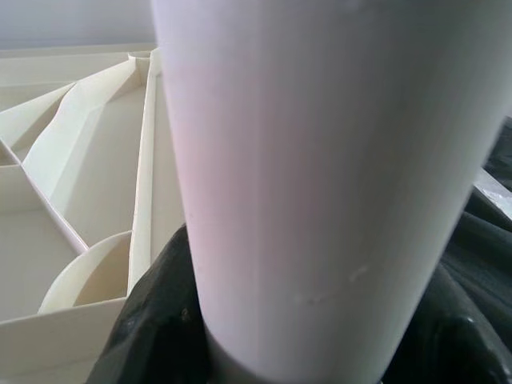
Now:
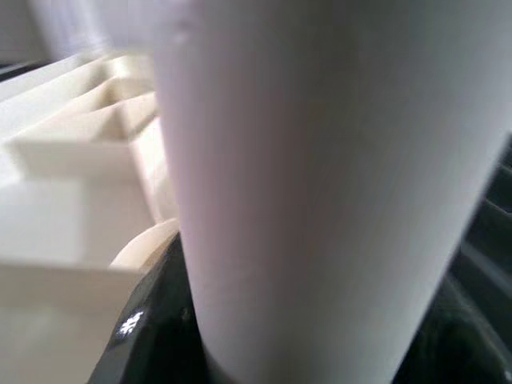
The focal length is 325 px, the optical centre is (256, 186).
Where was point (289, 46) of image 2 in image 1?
out of view
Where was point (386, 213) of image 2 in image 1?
[422, 154]
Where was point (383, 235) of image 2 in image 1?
[418, 179]
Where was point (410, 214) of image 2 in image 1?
[438, 151]
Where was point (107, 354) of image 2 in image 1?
on the gripper
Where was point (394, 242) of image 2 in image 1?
[425, 184]
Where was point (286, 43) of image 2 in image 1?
out of view
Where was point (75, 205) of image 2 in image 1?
out of view
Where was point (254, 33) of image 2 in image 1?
out of view
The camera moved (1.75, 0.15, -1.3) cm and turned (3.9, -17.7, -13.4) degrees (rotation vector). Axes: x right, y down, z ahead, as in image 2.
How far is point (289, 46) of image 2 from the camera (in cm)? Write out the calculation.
Match in image 1: out of view, so can't triangulate
Estimated depth ≈ 4.3 cm
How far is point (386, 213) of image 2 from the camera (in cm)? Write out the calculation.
Match in image 1: (422, 154)
Lens distortion: small
With the camera's turn undone = (422, 154) rotated by (-3.9, 17.7, 13.4) degrees = (578, 234)
Disparity in x = 578 − 386 = 192 px
Pixels from centre = 578 − 256 = 322 px
Depth = (focal length × move right − pixels from centre × move ahead) / disparity = (325 × 1.75 − 322 × (-1.3)) / 192 = (568.75 − (-418.6)) / 192 = 987.35 / 192 = 5.1 cm
